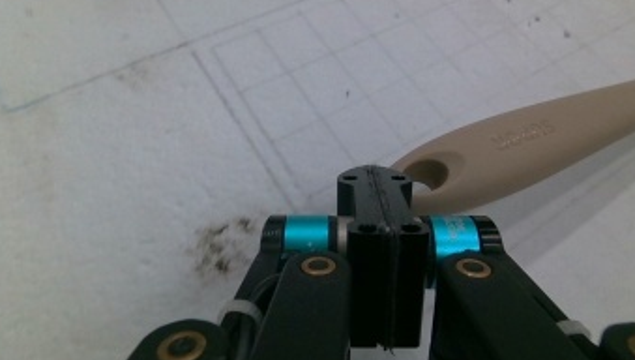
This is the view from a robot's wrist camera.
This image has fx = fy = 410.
### Estimate depth: the handle at [534, 141]. Answer in a sentence.
I'd estimate 122 millimeters.

### Distance of the spot at pixel [186, 220] from the lens? Tell me briefly.
Approximately 127 millimeters.

### Quick one: depth of the spot at pixel [167, 66]? Tell me briefly.
Maybe 153 millimeters.

### Please tell me the depth of the spot at pixel [147, 321] as seen from the camera. Answer in a sentence.
Its depth is about 114 millimeters.

### Report the point-to-point distance between the handle at [534, 141] and the spot at pixel [311, 254]. Tell me briefly.
roughly 87 millimeters

